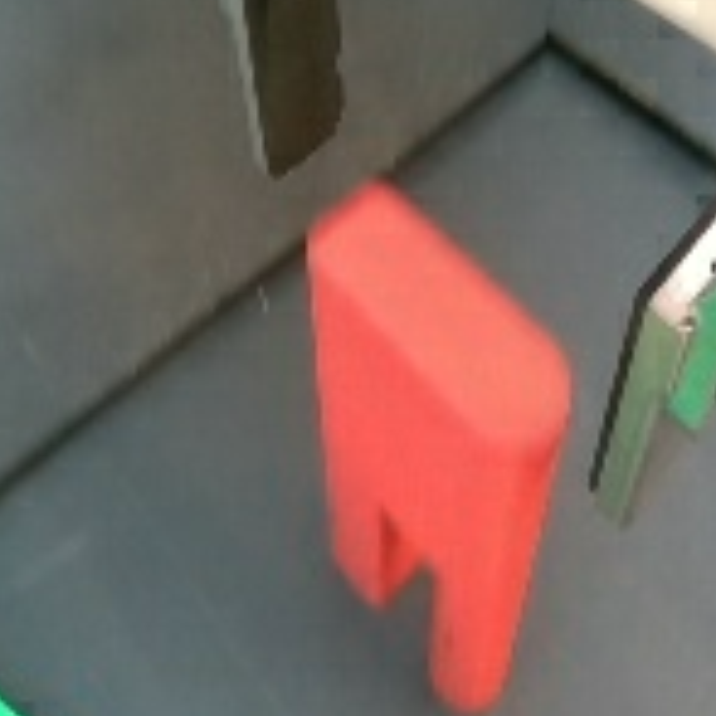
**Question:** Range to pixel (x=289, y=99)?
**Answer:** 16 centimetres or so.

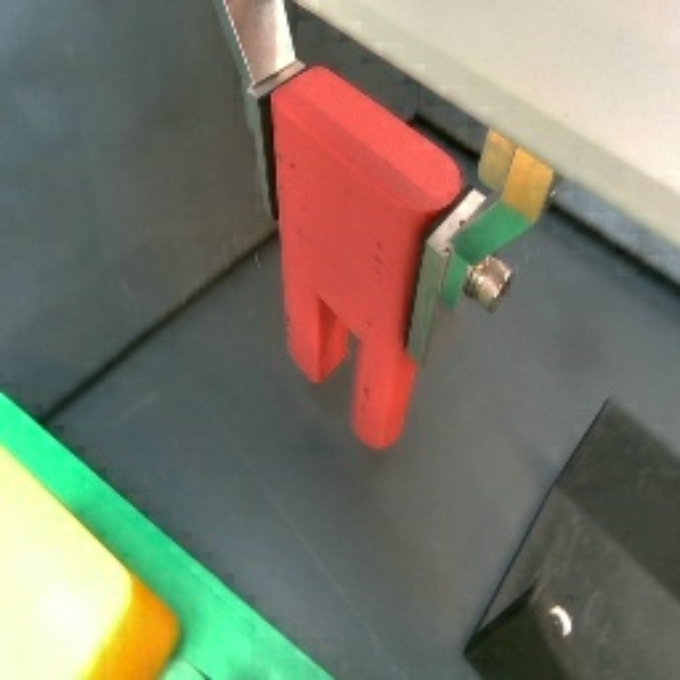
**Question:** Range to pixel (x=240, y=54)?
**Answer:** 12 centimetres or so.

